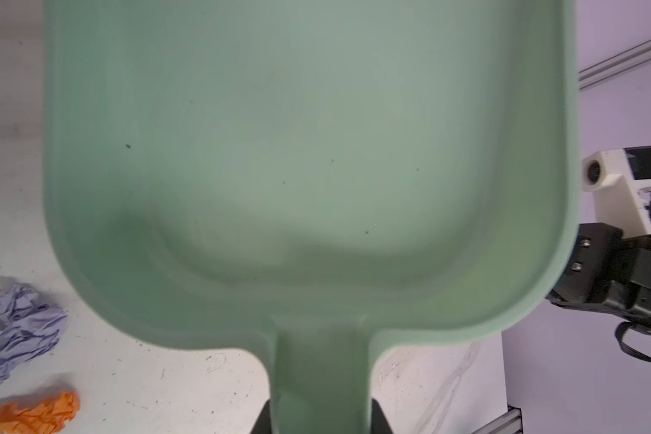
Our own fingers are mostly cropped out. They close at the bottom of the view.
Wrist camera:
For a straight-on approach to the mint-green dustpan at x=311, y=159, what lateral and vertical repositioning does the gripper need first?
The alignment correction needed for the mint-green dustpan in the end effector's frame is 0.003 meters to the left and 0.069 meters up.
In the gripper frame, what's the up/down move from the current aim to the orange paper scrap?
According to the wrist camera, the orange paper scrap sits relative to the claw's center line at 0.092 meters down.
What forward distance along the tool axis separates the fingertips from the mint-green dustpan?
The mint-green dustpan lies ahead of the gripper tips, along the gripper axis, by 0.039 meters.
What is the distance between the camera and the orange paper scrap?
From the viewpoint of this photo, the orange paper scrap is 0.192 meters away.
